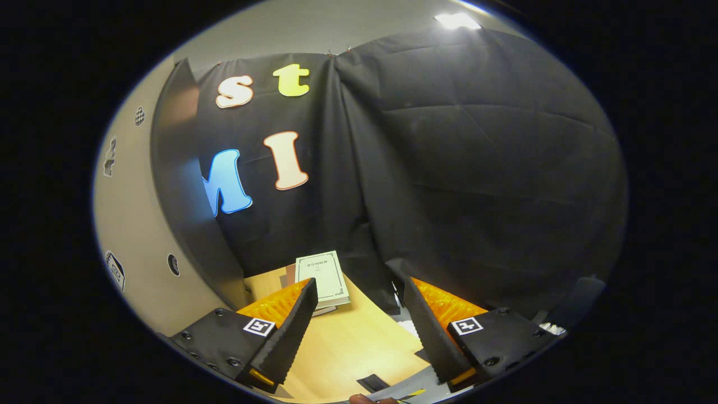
<question>in the picture how much farther away the surface at (369,116) is than the surface at (224,265)
Use centimeters. Just the number.</question>
<answer>38</answer>
<question>How far is the surface at (252,87) from the surface at (224,265)? Use centimeters. Just the number.</question>
<answer>88</answer>
<question>Farther one, the surface at (242,229) or the surface at (492,171)?</question>
<answer>surface at (242,229)</answer>
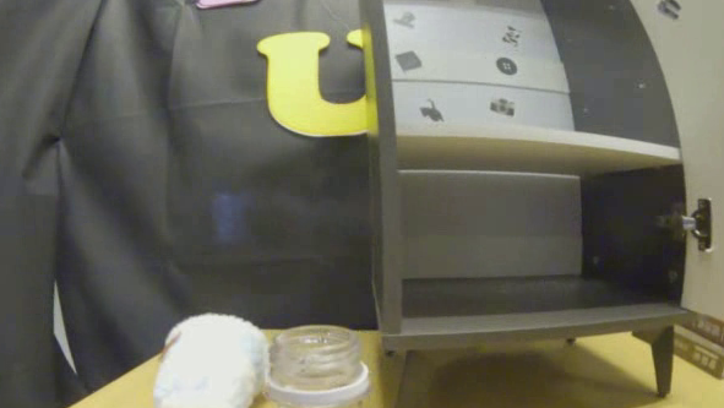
<question>in the picture how much farther away the surface at (153,173) is than the surface at (463,72)
Use centimeters. Just the number.</question>
<answer>15</answer>
<question>How far is the surface at (229,85) from the surface at (156,26)? Use centimeters. Just the number.</question>
<answer>37</answer>
